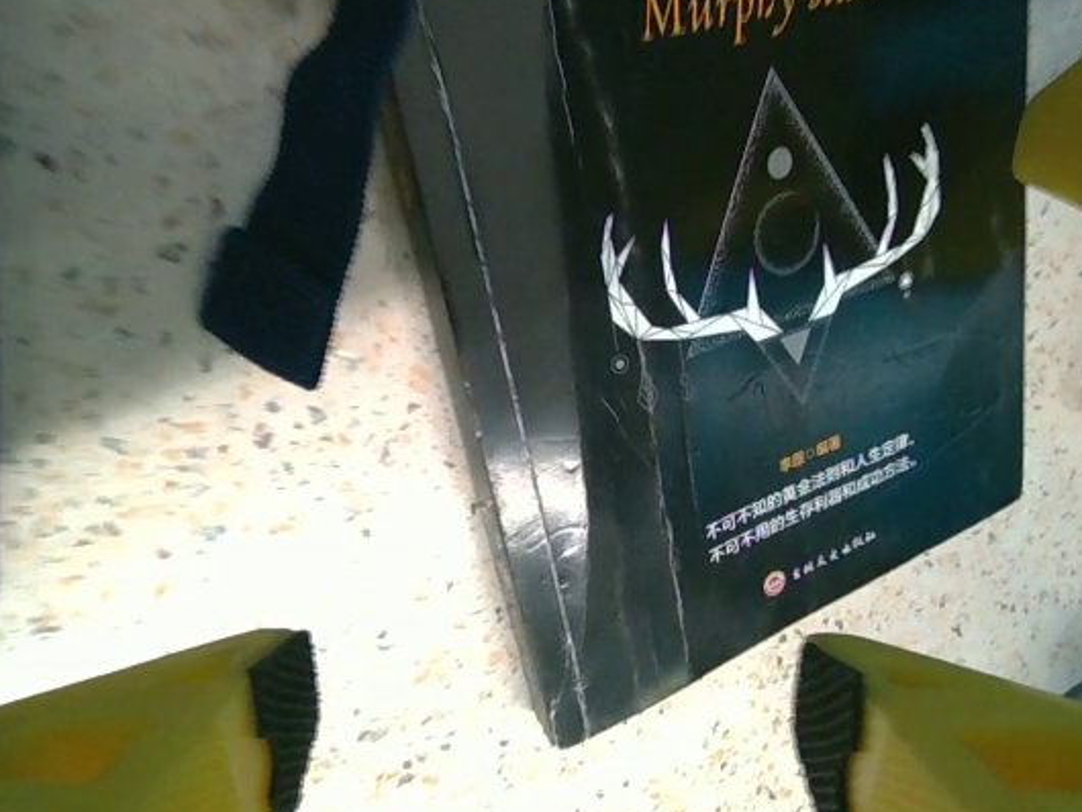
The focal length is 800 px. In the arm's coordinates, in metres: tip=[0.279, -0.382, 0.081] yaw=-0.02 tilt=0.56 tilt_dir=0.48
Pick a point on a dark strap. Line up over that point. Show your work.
Dark strap: pixel (305, 198)
Where the gripper would land: (381, 495)
Error right in the picture: about -0.012 m
Error up in the picture: about 0.055 m
Picture right, in the arm's axes = (cos(yaw), sin(yaw)) = (cos(-0.02), sin(-0.02)) = (1.000, -0.020)
Picture up, in the arm's axes = (-sin(yaw), cos(yaw)) = (0.020, 1.000)
Move = error right * picture right + error up * picture up = -0.012 * (1.000, -0.020) + 0.055 * (0.020, 1.000) = (-0.011, 0.055) m
New position = tip + move = (0.279, -0.382) + (-0.011, 0.055) = (0.268, -0.327) m
Distance to move = sqrt((-0.011)^2 + 0.055^2) = 0.056 m
Already lined up (within 0.02 m)? 0.056 >= 0.02, so no
